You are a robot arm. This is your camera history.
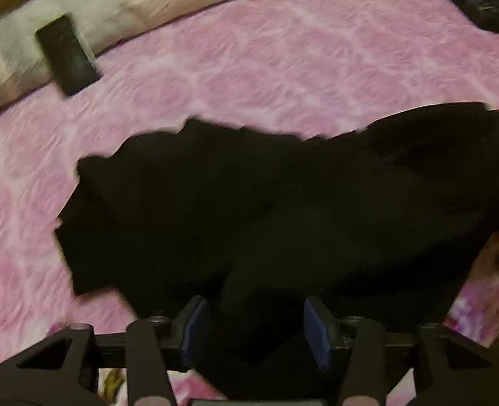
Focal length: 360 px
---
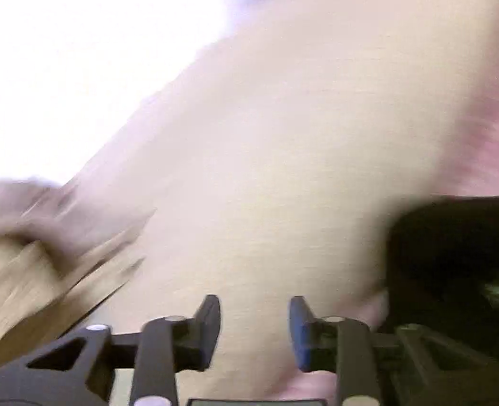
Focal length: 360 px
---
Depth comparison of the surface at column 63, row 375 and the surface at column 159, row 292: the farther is the surface at column 159, row 292.
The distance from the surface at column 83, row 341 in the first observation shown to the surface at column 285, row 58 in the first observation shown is 55cm.
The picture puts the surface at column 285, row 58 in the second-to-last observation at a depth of 55cm.
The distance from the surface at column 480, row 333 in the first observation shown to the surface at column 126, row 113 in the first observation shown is 55cm.
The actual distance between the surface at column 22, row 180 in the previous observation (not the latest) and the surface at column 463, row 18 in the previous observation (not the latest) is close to 95cm.
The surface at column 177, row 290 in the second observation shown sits 33cm from the camera.
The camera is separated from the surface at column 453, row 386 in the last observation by 6cm.
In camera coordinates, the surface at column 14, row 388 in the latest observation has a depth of 6cm.
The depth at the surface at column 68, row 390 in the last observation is 6cm.
